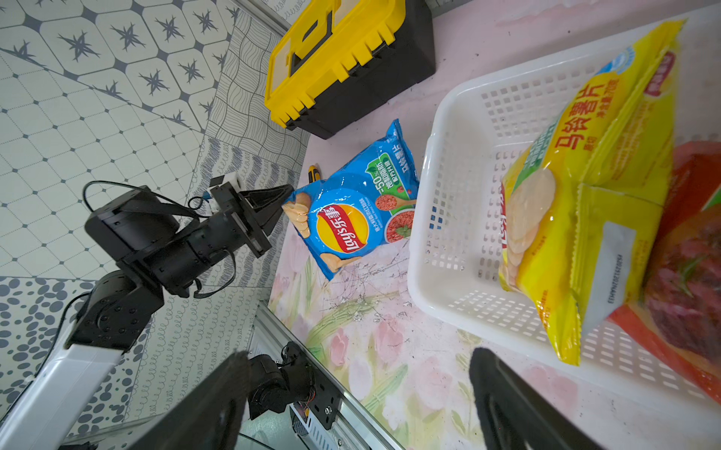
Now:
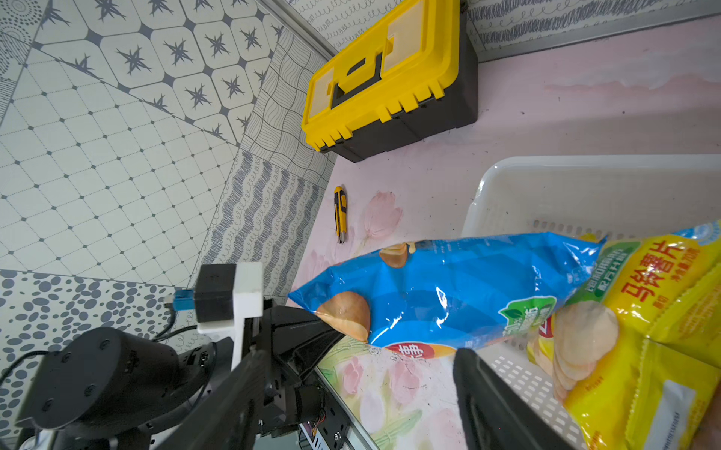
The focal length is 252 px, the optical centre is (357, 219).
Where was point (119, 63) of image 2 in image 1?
[63, 50]
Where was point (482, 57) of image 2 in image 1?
[436, 12]
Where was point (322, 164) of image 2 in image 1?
[295, 148]
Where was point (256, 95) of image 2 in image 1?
[217, 80]
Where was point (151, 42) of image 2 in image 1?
[96, 27]
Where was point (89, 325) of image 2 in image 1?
[57, 330]
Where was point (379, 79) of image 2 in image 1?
[330, 34]
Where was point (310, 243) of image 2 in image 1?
[289, 229]
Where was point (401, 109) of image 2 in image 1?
[356, 63]
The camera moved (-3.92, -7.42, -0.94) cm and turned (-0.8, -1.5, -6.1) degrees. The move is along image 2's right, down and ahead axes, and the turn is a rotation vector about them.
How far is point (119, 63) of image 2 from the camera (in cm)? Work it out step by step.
Same point in image 1: (63, 50)
Lens distortion: small, but non-square pixels can throw off triangulation
Estimated depth ≈ 47.5 cm
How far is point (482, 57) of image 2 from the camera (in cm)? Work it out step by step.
Same point in image 1: (436, 12)
Lens distortion: small, but non-square pixels can throw off triangulation
Estimated depth ≈ 51.3 cm
